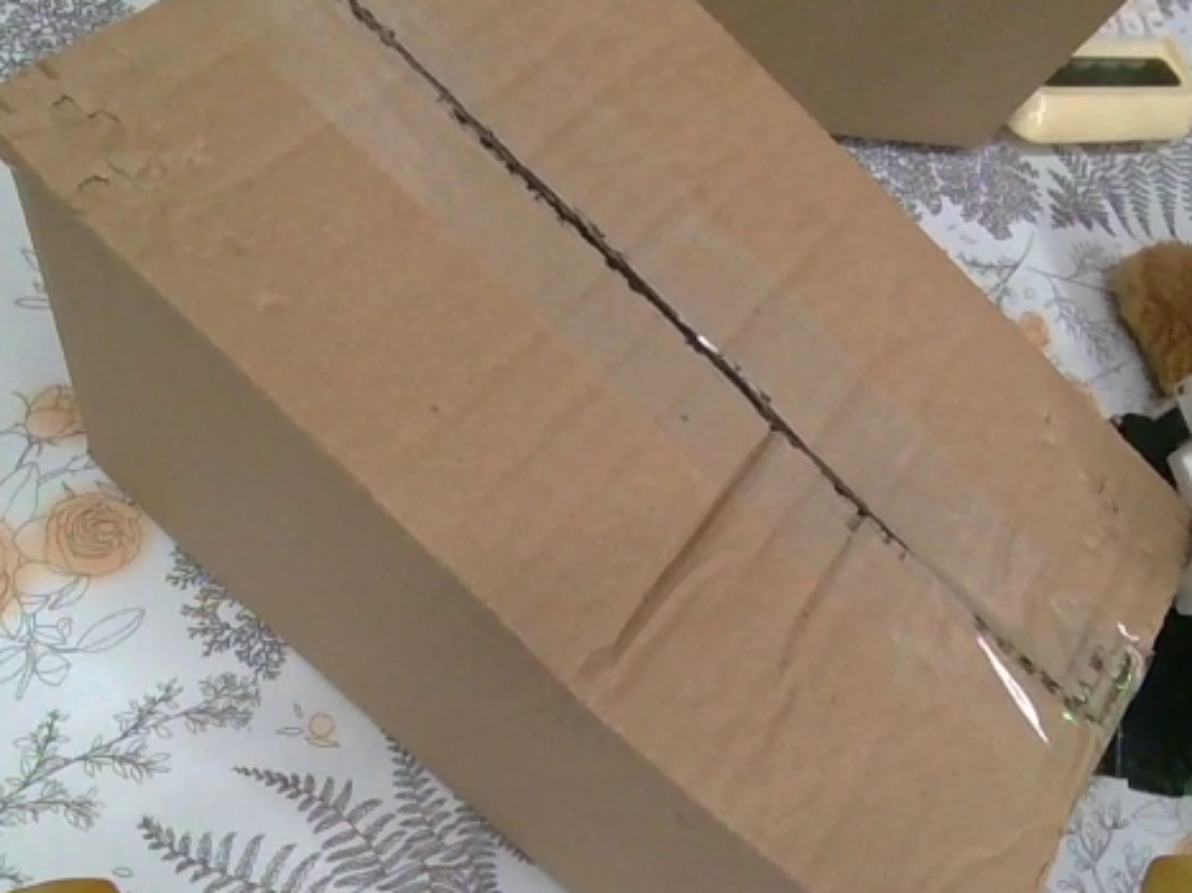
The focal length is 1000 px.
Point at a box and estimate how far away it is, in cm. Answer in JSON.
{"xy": [486, 322], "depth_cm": 17.9}
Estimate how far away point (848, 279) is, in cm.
21.4
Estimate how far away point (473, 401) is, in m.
0.17
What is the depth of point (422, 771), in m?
0.32
